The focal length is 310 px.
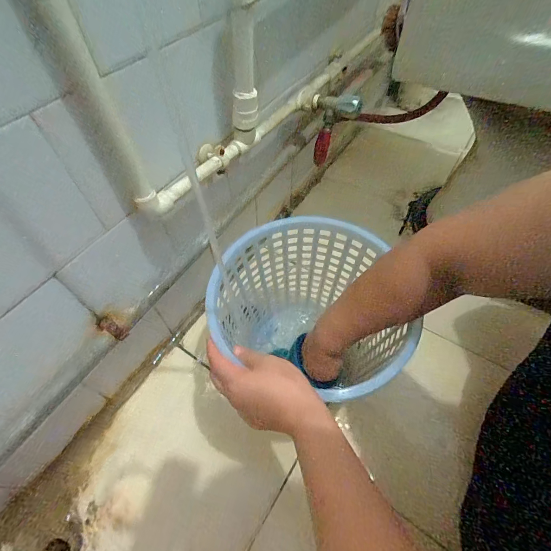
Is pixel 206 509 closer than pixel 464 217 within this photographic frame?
No

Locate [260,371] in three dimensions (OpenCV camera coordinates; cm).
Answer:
(-1.7, 10.0, 33.4)

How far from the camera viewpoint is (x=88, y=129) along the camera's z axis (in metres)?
0.298

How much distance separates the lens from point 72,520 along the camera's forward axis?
460 millimetres

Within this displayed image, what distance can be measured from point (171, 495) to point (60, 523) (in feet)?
0.525

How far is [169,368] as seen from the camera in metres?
0.589

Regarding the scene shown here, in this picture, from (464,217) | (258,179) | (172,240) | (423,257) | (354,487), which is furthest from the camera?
(258,179)

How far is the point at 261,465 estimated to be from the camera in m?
0.518

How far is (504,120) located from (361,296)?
0.316m

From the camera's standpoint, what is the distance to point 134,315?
42.4 cm

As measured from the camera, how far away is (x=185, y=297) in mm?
626

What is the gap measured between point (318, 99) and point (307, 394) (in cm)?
47.9

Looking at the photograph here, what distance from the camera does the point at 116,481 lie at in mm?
491

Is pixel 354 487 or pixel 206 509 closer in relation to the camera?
pixel 354 487

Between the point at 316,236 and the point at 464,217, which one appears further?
the point at 316,236

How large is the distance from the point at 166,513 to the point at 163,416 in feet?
0.444

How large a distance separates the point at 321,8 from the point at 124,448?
2.862 feet

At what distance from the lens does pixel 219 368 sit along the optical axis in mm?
343

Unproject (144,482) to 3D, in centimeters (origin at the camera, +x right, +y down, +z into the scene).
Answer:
(-20.7, 32.4, 49.4)

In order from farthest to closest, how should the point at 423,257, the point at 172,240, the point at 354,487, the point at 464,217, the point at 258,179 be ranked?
1. the point at 258,179
2. the point at 172,240
3. the point at 423,257
4. the point at 464,217
5. the point at 354,487

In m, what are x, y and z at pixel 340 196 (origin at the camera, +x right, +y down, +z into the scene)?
(0.185, -0.230, 0.898)

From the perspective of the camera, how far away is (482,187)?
20.57 inches

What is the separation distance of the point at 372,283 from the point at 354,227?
0.405 ft
